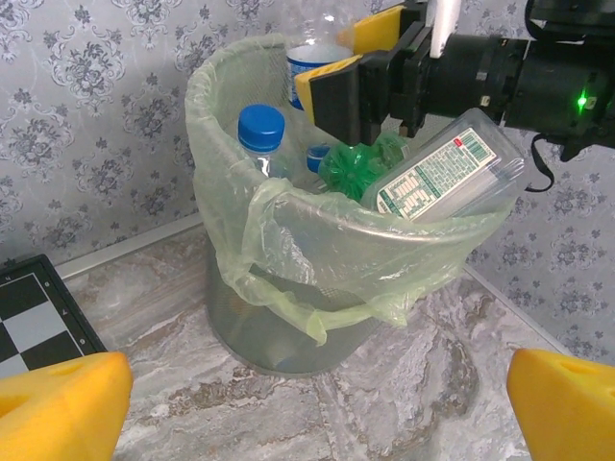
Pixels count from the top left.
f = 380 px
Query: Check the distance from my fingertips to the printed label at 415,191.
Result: 17.4 cm.
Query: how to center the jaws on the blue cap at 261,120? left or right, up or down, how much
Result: Left: 3.8 cm, up: 2.8 cm.
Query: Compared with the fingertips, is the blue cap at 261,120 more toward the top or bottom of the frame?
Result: Top.
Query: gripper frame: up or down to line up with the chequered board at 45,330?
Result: Down.
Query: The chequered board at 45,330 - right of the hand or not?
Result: Nope.
